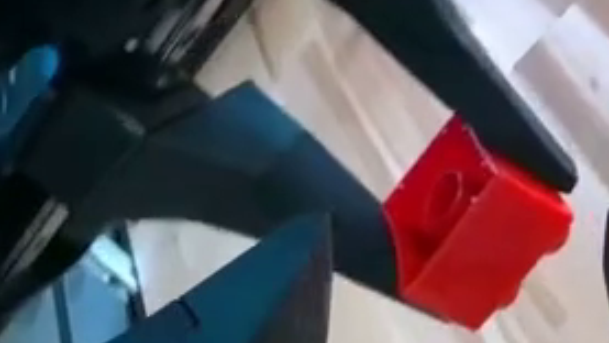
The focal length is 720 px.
Does the small red block at (475,220) measure less than 6.2 centimetres from side to side?
(A) Yes (B) No
Answer:
(A) Yes
What's the z-distance of the small red block at (475,220) from the camera?
(A) 13.5 centimetres (B) 7.4 centimetres
Answer:
(A) 13.5 centimetres
